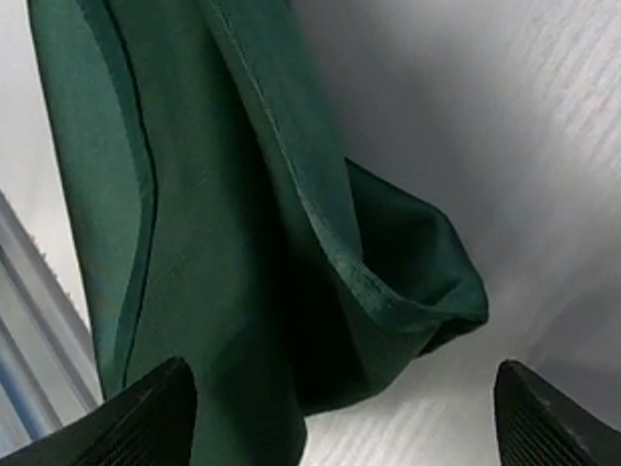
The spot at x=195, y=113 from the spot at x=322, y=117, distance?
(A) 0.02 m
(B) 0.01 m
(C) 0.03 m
C
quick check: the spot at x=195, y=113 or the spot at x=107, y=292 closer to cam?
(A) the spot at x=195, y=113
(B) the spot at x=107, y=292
A
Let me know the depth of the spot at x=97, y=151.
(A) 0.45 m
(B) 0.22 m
B
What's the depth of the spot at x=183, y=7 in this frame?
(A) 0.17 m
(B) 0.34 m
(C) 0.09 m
A
